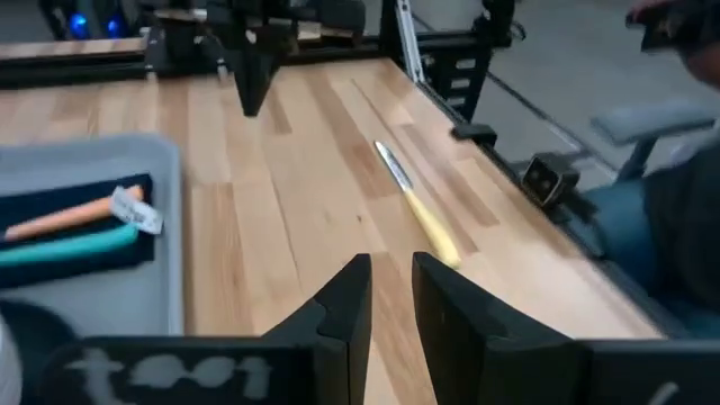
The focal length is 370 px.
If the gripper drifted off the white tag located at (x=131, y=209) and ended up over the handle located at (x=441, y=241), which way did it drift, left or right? right
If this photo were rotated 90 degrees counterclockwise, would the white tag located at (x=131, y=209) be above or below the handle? below
